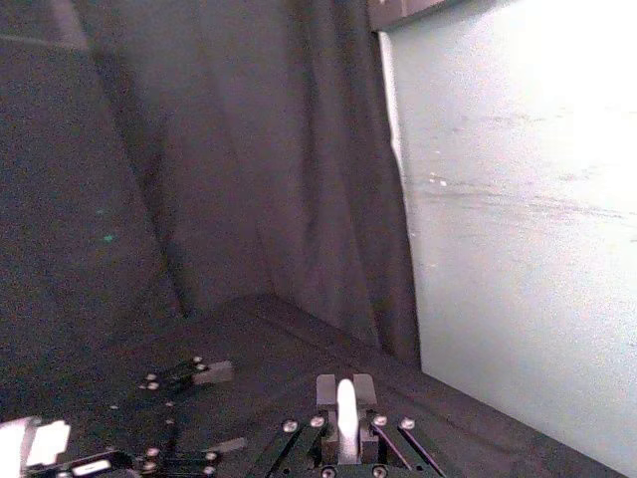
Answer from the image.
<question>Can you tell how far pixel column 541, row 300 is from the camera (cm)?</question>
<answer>Depth: 66.0 cm.</answer>
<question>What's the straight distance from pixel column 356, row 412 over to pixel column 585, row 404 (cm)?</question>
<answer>About 70.2 cm, straight-line.</answer>
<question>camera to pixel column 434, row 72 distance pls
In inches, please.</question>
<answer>Looks like 27.6 in.</answer>
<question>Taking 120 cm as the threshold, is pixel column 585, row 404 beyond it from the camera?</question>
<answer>No.</answer>
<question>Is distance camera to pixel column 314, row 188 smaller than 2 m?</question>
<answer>Yes.</answer>
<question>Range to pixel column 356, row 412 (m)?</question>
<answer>Its depth is about 0.141 m.</answer>
